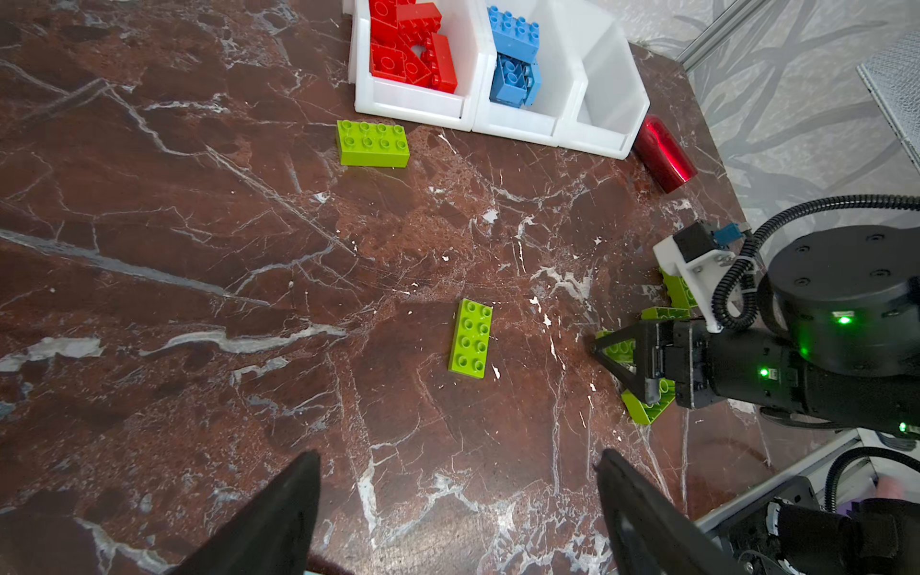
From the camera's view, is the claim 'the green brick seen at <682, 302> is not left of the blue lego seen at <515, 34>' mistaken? no
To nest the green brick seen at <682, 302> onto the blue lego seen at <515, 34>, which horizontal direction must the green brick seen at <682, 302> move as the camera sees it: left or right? left
